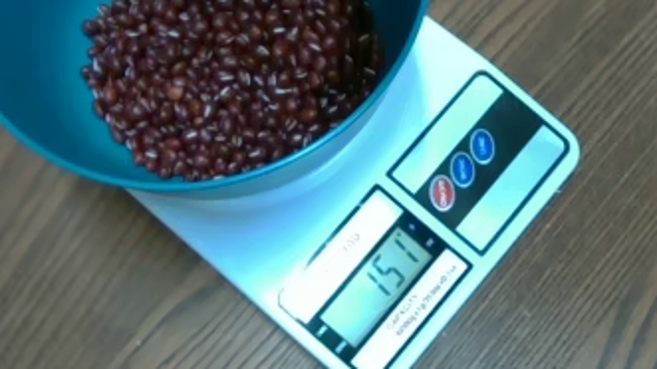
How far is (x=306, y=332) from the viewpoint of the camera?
0.270m

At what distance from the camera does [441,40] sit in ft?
1.003

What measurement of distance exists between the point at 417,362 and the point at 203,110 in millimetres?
141

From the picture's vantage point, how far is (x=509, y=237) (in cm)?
28.0

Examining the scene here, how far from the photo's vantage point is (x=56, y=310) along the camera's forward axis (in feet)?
0.991

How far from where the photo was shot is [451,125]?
0.956 ft

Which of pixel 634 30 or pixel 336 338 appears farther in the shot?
pixel 634 30

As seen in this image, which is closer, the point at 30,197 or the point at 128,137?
the point at 128,137

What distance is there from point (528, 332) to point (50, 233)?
22.8cm

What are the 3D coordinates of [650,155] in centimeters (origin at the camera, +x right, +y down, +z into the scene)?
(15.4, -1.4, 30.0)

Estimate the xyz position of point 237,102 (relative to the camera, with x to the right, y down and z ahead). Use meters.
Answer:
(-0.036, -0.032, 0.264)

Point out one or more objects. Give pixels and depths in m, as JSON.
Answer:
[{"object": "scale", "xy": [423, 256], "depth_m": 0.278}]

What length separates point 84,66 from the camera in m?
0.287

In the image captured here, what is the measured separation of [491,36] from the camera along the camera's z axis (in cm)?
32.7

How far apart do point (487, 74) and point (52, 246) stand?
0.219 metres

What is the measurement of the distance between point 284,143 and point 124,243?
0.102 m

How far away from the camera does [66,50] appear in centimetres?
28.5

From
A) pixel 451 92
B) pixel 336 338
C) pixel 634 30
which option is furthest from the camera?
pixel 634 30
